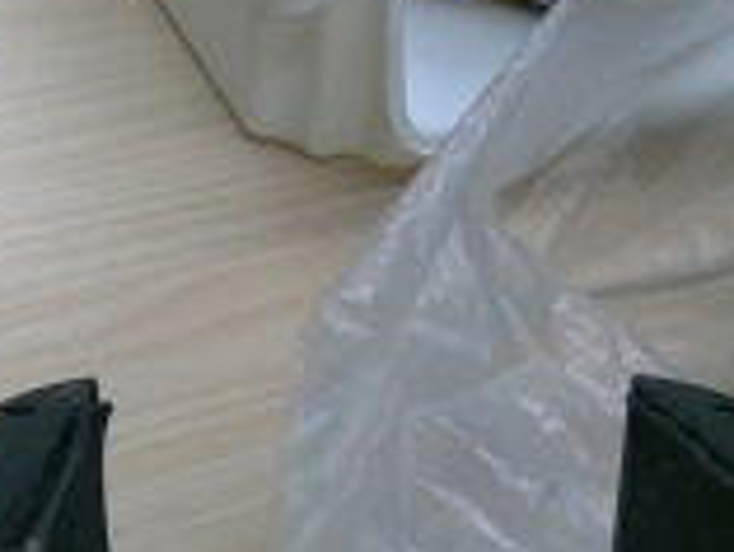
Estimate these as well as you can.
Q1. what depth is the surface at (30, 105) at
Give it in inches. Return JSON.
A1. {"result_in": 12.6}

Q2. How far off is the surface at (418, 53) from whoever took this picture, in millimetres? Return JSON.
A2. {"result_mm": 376}

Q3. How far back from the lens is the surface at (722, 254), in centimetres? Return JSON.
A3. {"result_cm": 27.7}

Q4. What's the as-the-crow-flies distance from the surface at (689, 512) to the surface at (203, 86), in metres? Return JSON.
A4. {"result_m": 0.280}

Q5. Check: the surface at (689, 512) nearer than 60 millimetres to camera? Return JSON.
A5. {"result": false}

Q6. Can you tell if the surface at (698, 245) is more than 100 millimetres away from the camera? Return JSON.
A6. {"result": true}

